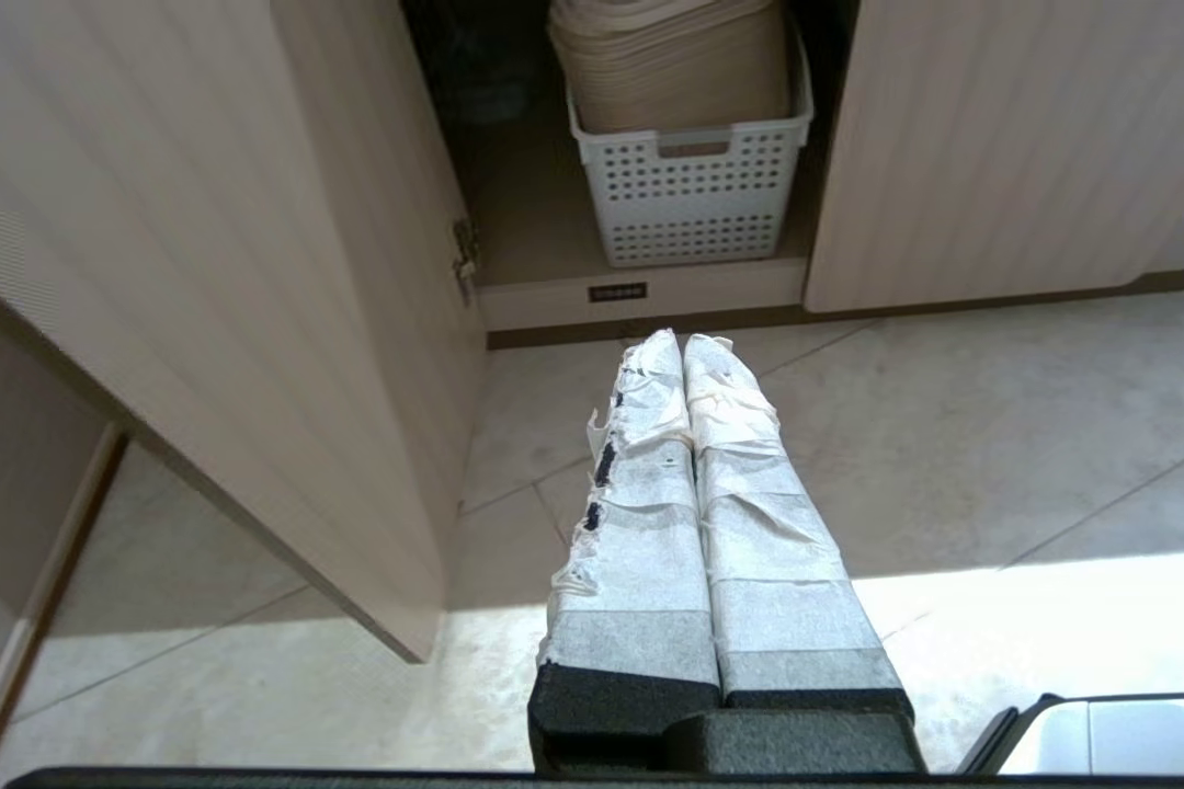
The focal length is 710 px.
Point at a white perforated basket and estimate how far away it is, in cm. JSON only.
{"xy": [691, 187], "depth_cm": 79.9}
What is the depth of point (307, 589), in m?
0.774
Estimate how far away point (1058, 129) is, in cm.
67.4
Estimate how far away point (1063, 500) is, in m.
0.760
